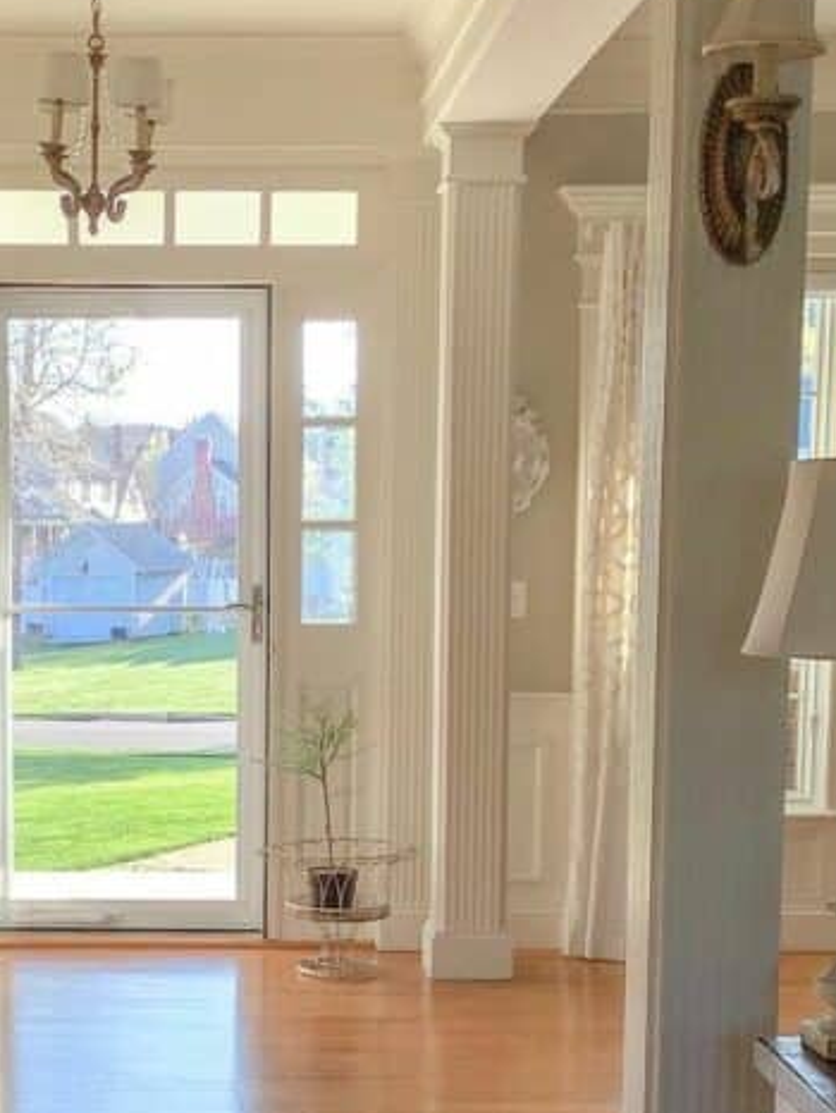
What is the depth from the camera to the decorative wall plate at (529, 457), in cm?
610.5
